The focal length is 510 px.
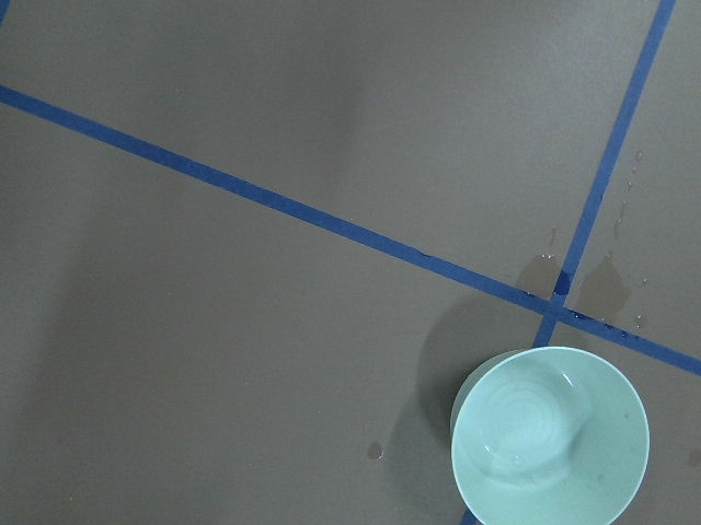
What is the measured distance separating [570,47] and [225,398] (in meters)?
0.322

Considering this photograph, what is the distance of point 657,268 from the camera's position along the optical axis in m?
0.341

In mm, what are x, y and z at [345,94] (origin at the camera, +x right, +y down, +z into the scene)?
(-3, -109, 326)

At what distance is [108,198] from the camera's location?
32.1 cm

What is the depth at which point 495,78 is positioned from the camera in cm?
33.1

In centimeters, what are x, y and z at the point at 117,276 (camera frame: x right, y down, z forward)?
(-14.8, 0.7, 32.3)

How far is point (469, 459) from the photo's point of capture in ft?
1.078

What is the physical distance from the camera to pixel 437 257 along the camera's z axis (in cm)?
33.4

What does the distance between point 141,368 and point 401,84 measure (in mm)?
247

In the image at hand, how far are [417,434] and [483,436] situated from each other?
43 mm

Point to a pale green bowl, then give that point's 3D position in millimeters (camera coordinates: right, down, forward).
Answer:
(551, 436), at (133, 114, 336)

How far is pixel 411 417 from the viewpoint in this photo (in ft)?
1.106

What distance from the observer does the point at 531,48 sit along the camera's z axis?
1.086ft

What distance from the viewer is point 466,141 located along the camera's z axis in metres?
0.331

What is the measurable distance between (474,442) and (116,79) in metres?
0.326
